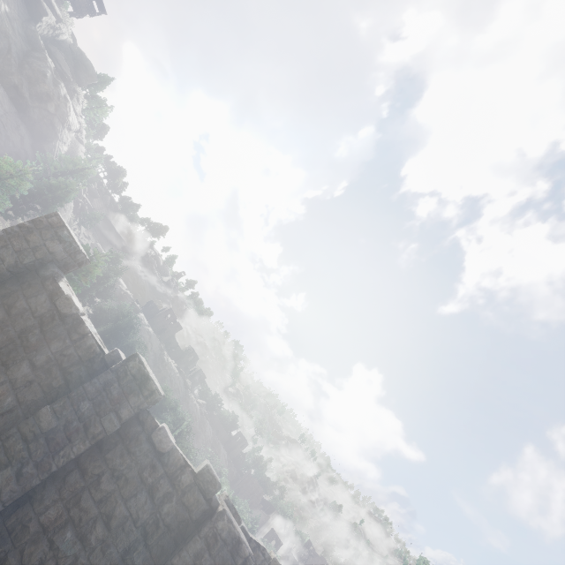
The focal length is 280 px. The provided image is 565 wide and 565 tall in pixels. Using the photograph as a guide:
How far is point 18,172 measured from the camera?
23891mm

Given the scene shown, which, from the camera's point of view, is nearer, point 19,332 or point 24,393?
point 24,393

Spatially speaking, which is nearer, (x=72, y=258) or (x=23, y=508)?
(x=23, y=508)

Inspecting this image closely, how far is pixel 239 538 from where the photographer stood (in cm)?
640

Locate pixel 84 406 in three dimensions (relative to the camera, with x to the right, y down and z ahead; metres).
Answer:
(-4.63, 2.90, 6.59)

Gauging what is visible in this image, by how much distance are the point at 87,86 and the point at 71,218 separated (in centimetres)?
3270

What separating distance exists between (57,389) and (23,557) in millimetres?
3165

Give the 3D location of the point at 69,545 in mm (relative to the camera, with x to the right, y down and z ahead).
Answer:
(-4463, 5498, 5914)

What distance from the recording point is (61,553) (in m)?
5.83

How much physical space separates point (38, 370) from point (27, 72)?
198 feet

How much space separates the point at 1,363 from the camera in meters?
6.84

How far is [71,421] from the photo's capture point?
21.1ft

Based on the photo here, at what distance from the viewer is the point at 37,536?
5.84m

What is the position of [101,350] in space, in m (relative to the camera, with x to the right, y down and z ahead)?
(-4.80, 1.82, 7.51)

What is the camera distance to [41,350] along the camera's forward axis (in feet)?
23.5

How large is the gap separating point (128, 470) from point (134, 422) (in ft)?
3.31

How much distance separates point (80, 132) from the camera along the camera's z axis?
6044cm

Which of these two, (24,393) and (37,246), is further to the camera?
(37,246)

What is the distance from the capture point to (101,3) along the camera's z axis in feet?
217

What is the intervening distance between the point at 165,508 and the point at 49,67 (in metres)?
66.6

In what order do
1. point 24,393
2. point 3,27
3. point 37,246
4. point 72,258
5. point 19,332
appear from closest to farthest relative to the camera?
1. point 24,393
2. point 19,332
3. point 37,246
4. point 72,258
5. point 3,27

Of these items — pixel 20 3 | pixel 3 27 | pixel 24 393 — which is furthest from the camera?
pixel 20 3

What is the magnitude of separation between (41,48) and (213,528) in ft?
239
